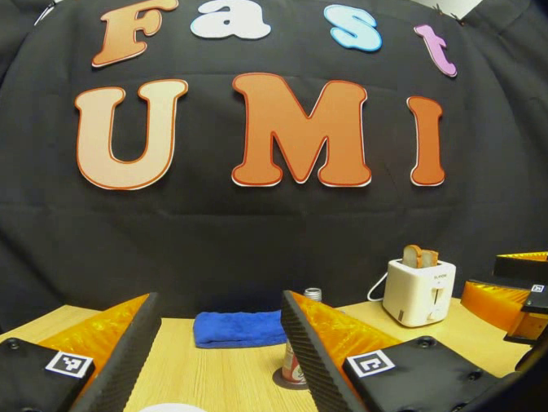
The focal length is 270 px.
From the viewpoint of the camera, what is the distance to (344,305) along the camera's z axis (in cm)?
69.5

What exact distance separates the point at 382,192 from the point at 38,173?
0.916m

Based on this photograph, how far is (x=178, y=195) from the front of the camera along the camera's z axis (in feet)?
1.912

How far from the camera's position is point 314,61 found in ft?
2.044

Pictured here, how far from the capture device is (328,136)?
24.06 inches

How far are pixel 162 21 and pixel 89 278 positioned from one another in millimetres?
880

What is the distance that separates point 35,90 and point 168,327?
857 millimetres

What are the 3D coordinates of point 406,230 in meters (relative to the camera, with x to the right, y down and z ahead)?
(0.380, 0.083, 0.670)

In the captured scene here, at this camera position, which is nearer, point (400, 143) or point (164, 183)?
point (164, 183)

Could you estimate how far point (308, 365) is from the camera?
0.311 ft

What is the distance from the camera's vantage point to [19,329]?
1.037 ft

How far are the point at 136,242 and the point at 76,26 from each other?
2.684 feet

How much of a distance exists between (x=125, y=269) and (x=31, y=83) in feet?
2.297

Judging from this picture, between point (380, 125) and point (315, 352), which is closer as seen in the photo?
point (315, 352)

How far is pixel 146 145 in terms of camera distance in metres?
0.563

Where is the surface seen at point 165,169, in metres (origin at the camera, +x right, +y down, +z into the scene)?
(-0.254, -0.098, 0.571)

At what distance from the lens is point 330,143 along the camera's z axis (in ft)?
2.010

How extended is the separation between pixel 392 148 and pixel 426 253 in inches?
12.36

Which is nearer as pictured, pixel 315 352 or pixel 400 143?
pixel 315 352

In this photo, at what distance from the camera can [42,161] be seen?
1.568 feet

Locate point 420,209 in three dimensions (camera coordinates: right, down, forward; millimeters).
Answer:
(429, 19, 671)
